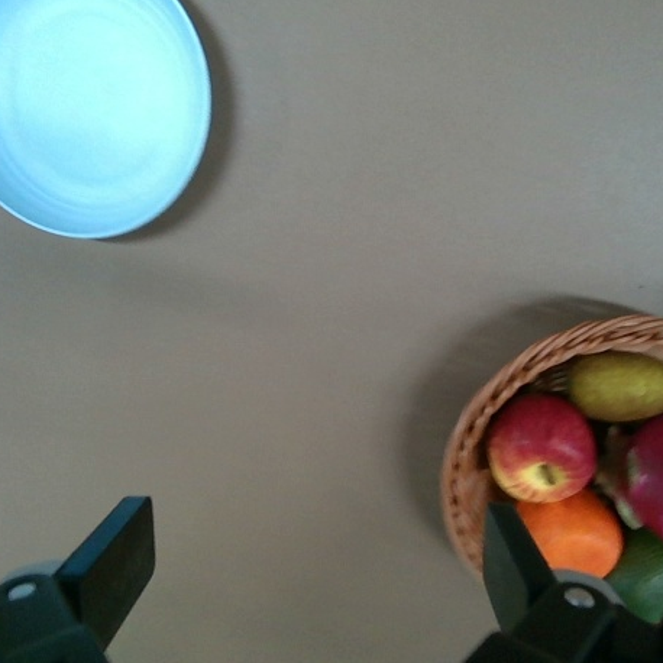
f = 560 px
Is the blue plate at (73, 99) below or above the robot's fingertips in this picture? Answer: In the picture, the blue plate at (73, 99) is above the robot's fingertips.
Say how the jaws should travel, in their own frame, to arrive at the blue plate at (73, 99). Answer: The move is 7.7 inches left, 8.0 inches up and 10.2 inches forward.
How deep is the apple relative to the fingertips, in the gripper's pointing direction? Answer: The apple: 7.6 inches.
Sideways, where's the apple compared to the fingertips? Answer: Roughly 5.1 inches right.
